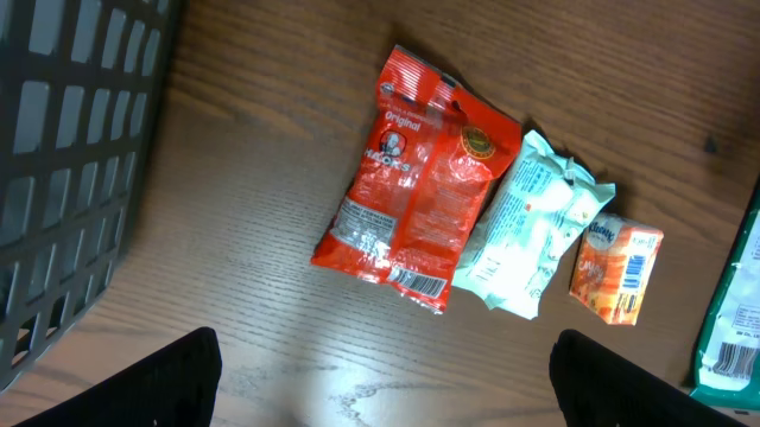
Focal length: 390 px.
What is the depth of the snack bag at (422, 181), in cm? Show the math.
Actual span ≈ 15.0 cm
Edge pixels: (383, 283), (459, 86)
Span in the image = √((459 − 383)² + (283 − 86)²) = 211 px
Depth = focal length × actual span / span in the image = 390 × 15.0 / 211 = 27.7 cm
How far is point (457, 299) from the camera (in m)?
0.322
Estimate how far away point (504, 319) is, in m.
0.330
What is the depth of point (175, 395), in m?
0.077
